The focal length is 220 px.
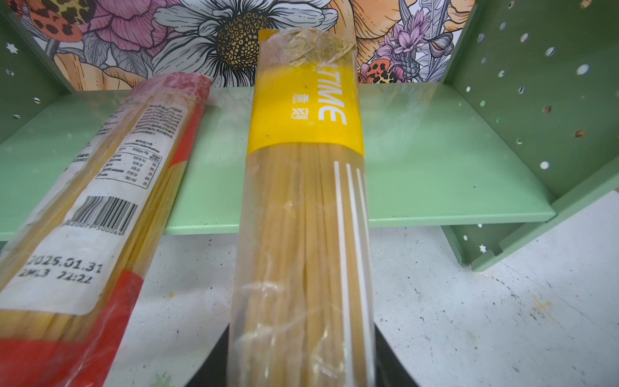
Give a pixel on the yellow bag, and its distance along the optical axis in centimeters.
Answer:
[303, 127], 10.9 centimeters

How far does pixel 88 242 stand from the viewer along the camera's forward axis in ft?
0.376

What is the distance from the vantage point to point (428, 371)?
0.679 feet

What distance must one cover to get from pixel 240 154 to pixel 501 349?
1.028 feet

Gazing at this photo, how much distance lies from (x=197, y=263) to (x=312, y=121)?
0.243 m

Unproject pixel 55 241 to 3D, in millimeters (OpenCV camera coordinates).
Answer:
(-125, 26, 110)

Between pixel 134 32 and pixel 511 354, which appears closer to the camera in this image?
pixel 511 354

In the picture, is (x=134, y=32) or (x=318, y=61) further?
(x=134, y=32)

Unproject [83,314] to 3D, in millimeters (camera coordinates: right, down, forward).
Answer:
(-103, 57, 103)

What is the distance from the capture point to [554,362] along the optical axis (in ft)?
0.692

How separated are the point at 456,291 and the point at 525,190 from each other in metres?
0.132

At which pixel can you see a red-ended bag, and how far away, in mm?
(100,201), 129 mm

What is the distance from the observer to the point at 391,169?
0.192 metres

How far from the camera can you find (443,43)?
478 millimetres

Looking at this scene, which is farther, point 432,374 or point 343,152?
point 432,374

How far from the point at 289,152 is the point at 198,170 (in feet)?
0.412

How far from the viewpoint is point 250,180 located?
0.330 ft

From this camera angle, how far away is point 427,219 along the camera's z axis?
164 mm

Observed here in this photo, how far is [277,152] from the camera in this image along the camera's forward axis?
102 mm
